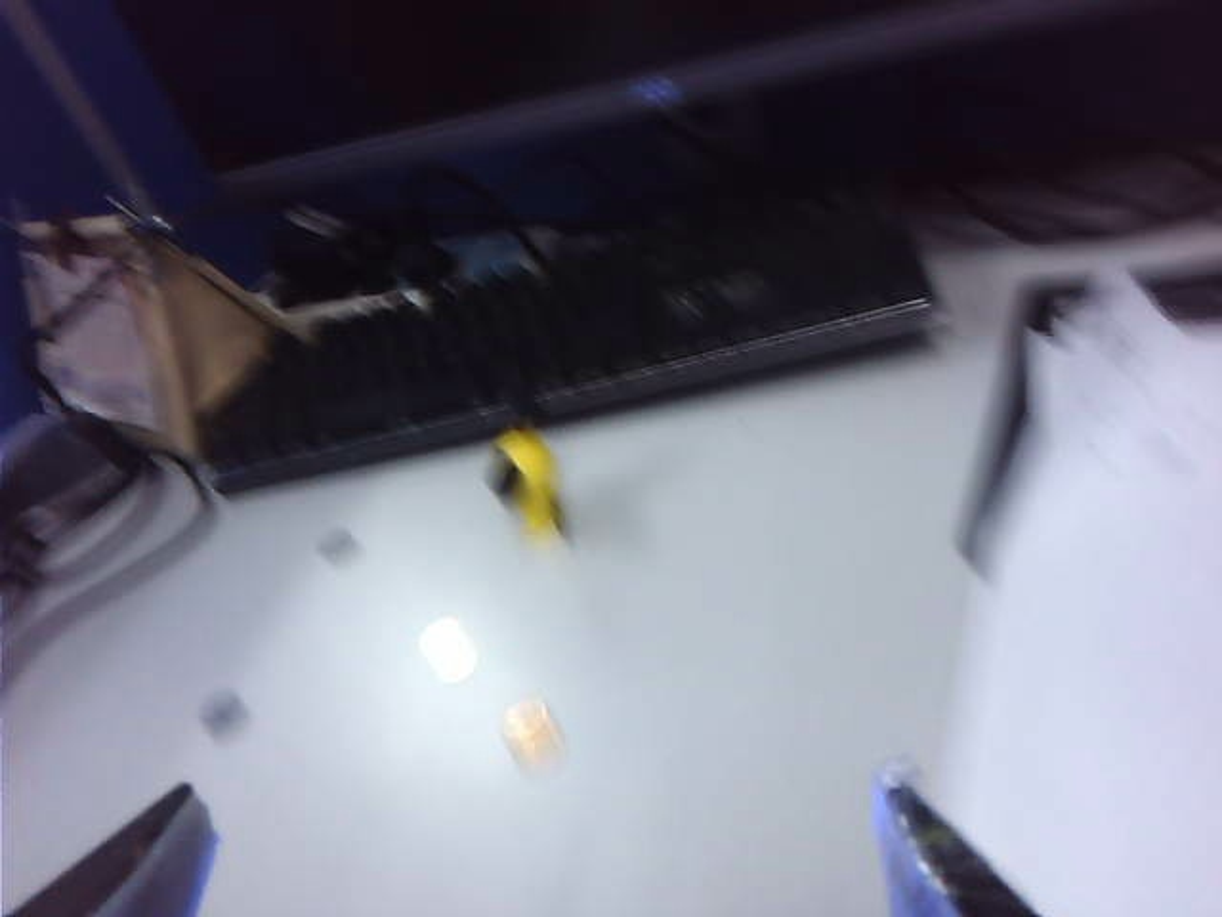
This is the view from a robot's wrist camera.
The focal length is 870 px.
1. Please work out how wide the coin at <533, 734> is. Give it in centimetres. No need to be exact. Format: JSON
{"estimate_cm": 2}
